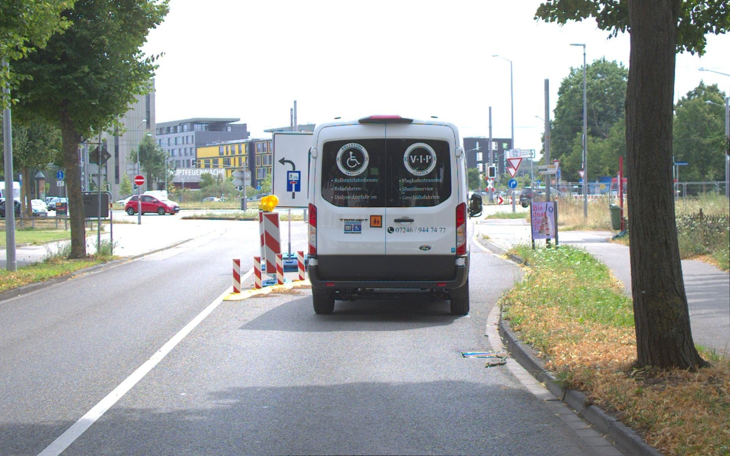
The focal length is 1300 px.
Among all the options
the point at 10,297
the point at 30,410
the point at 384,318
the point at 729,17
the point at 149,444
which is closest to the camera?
the point at 149,444

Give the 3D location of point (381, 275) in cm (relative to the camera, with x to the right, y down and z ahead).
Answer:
(22, 61, 1524)

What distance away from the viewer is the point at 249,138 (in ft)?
89.7

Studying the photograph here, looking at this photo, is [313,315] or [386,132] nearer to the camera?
[386,132]

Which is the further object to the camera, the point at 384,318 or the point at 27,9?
the point at 27,9

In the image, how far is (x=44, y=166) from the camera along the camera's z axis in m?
70.6

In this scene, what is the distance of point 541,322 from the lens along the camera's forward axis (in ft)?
46.0

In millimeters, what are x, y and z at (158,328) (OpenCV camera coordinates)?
(-2389, 1216, 15229)

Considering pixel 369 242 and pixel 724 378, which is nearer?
pixel 724 378

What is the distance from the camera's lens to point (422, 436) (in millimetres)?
8374

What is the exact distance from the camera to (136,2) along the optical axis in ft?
103

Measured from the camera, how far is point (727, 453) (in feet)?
22.9

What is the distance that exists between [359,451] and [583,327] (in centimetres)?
623

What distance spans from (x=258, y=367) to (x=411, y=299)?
5.02m

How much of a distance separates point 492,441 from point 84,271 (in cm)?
1991

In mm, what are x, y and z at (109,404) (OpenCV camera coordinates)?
(-1821, 1300, 9381)

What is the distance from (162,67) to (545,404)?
2263 cm

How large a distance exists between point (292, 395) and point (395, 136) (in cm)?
593

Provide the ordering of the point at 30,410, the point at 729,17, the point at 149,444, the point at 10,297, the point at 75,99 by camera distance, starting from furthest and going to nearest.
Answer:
the point at 75,99
the point at 10,297
the point at 729,17
the point at 30,410
the point at 149,444

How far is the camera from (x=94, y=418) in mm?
8799

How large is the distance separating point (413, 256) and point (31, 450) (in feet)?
26.6

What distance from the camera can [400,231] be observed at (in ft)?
49.9

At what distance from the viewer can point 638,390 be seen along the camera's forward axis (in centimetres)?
900
